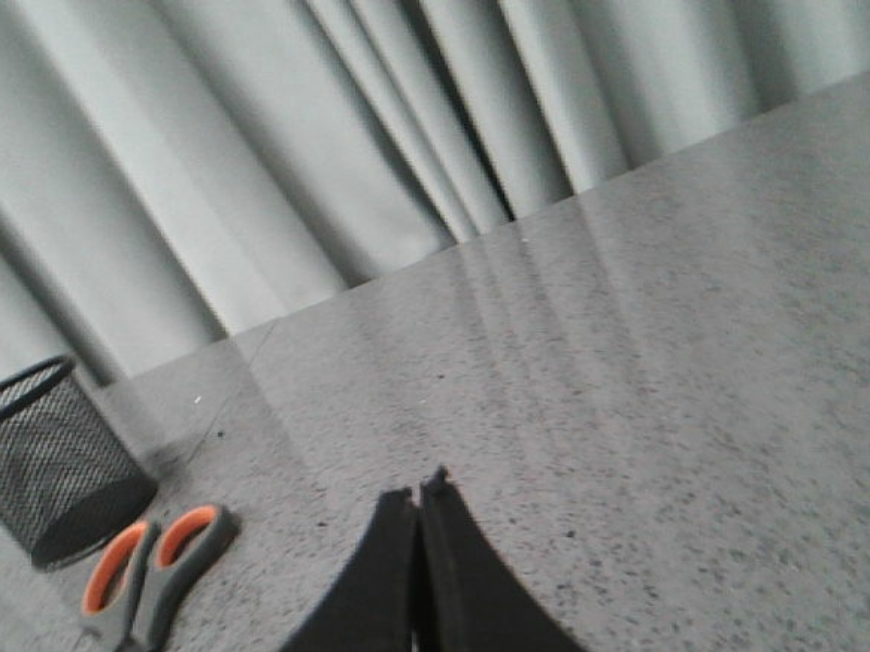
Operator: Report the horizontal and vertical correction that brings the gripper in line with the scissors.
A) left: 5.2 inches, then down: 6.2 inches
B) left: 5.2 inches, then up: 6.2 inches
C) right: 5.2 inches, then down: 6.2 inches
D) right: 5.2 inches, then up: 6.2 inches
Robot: A
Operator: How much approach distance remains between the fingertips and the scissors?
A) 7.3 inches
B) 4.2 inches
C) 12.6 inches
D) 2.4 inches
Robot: A
